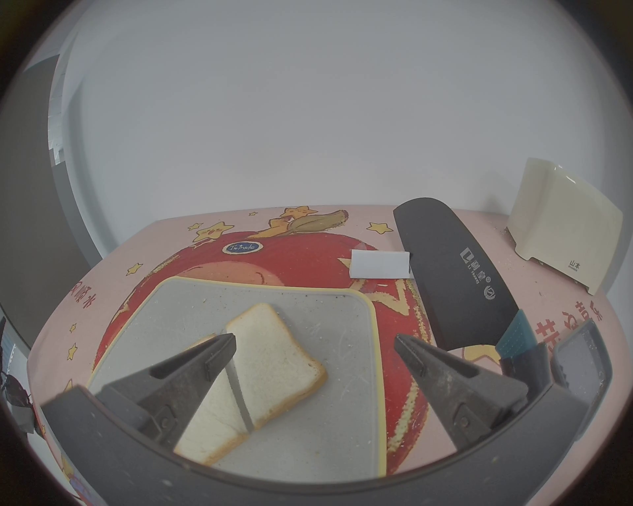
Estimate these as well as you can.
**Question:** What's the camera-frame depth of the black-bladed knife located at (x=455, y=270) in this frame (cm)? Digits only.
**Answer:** 10.6

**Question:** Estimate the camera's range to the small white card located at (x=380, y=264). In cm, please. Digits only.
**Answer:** 16.3

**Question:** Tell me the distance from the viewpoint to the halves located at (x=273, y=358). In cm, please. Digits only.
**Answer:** 10.8

